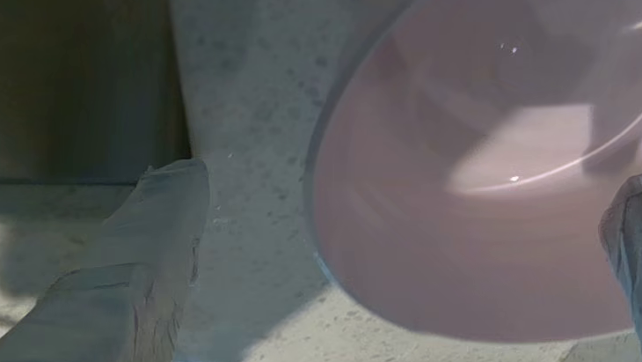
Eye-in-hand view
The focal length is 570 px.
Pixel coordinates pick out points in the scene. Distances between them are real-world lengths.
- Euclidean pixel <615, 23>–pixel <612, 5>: 0.2 inches
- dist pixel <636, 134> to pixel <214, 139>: 4.6 inches
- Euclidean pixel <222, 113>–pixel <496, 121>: 2.9 inches
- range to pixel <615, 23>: 5.5 inches
